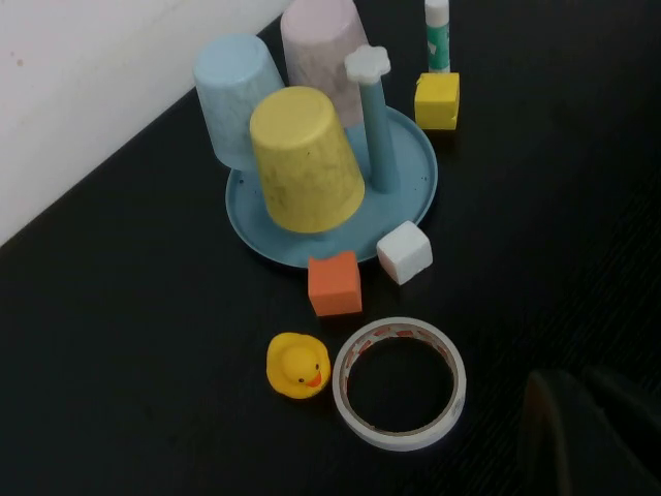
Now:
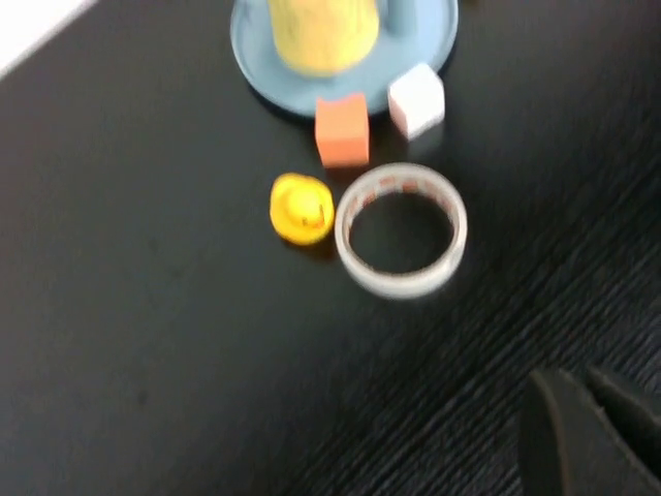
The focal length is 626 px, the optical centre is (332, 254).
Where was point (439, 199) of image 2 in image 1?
[435, 347]
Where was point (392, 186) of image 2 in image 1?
[388, 334]
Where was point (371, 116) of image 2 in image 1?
[361, 264]
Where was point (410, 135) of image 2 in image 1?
[401, 280]
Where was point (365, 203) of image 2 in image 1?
[361, 352]
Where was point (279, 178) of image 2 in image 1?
[275, 334]
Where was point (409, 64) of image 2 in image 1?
[395, 219]
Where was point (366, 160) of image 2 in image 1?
[359, 309]
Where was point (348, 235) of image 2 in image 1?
[346, 388]
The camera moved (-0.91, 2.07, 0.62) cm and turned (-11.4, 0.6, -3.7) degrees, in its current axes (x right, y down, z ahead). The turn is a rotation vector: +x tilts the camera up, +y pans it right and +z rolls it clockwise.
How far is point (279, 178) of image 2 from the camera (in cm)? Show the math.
Same point in image 1: (275, 334)
Lens distortion: small
Without the rotation = (275, 334) rotated by (11.4, -0.6, 3.7) degrees = (268, 205)
Shift in y = 205 - 178 = 27 px
Pixels from centre = 205 - 254 = -49 px
Depth = (focal length * move down - pixels from centre * move ahead) / shift = (626 * 2.07 - (-49) * 0.62) / 27 = (1295.82 - (-30.38)) / 27 = 1326.2 / 27 = 49.1 cm
